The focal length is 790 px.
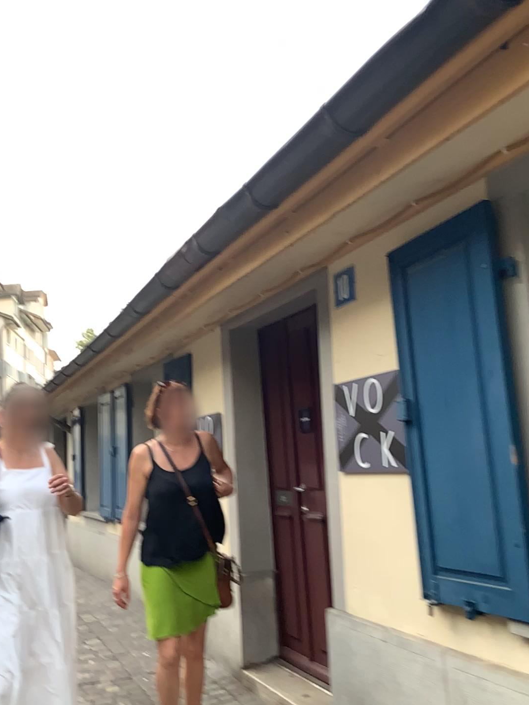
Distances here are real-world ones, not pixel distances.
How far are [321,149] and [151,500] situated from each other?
6.19 feet

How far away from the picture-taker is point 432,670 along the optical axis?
275 centimetres

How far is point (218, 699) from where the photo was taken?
4262 millimetres

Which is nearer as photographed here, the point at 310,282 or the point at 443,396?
the point at 443,396

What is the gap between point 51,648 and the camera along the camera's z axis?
3.31 metres

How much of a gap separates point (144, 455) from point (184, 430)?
0.23 meters

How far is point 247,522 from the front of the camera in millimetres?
4827

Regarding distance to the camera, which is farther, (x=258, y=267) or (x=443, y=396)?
(x=258, y=267)

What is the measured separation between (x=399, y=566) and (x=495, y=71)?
1.82m

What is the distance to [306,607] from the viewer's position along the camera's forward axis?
14.5 ft

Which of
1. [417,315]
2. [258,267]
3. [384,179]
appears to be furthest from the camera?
[258,267]

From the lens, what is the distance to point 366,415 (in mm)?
3199

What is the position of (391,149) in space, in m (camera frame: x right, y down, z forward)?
(0.39, -0.63, 2.41)

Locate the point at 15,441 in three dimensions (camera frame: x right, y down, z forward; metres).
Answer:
(-1.04, 0.37, 3.31)

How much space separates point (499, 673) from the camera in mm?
2419

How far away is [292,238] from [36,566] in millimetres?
1697

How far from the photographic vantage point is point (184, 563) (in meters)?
3.60

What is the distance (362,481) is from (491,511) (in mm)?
876

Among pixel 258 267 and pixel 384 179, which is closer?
pixel 384 179

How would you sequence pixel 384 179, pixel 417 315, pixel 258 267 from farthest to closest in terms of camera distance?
pixel 258 267, pixel 417 315, pixel 384 179

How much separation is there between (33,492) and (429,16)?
2.37 m

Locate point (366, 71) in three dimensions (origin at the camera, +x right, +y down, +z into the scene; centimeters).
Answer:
(28, -77, 213)

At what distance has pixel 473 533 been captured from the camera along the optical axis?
8.10 ft
